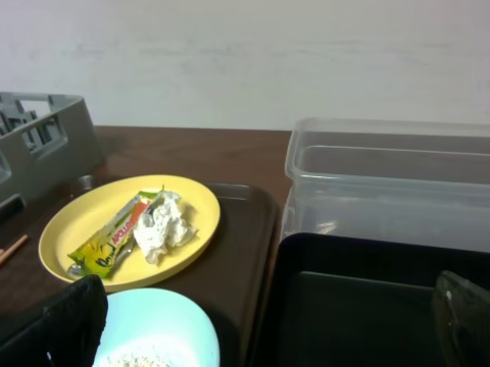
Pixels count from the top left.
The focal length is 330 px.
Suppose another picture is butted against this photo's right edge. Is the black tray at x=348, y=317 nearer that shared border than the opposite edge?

Yes

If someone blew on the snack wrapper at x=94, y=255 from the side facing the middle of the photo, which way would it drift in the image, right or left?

Left

